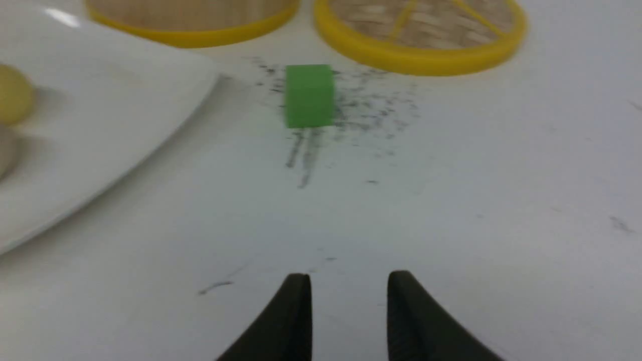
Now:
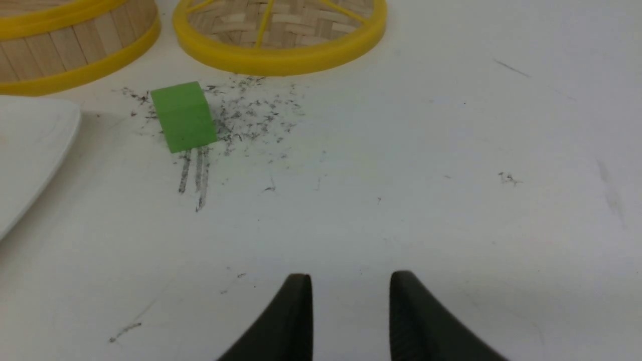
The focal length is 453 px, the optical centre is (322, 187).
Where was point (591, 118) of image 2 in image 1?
out of view
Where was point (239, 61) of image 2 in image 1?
[367, 52]
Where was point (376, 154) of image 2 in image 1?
[486, 173]
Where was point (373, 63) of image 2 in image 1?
[501, 80]
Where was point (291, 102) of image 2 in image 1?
[408, 102]
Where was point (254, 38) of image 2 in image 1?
[387, 32]
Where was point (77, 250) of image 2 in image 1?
[190, 196]
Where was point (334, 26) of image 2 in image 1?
[469, 34]
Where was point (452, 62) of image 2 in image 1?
[587, 96]
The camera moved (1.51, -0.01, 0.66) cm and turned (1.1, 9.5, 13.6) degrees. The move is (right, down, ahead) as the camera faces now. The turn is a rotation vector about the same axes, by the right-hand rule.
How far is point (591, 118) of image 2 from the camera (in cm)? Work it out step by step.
In image 1: out of view, so can't triangulate
Depth by eye ≈ 30.2 cm
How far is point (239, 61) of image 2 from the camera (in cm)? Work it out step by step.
In image 1: (367, 52)
Lens distortion: small
Without the rotation = (367, 52) rotated by (-1.1, -9.5, -13.6) degrees = (260, 63)
Parallax in x = 260 - 239 = 21 px
Pixels from centre = 260 - 322 = -62 px
Depth = (focal length × move right - pixels from centre × move ahead) / parallax = (453 × 1.51 - (-62) × 0.66) / 21 = (684.03 - (-40.92)) / 21 = 724.95 / 21 = 34.5 cm
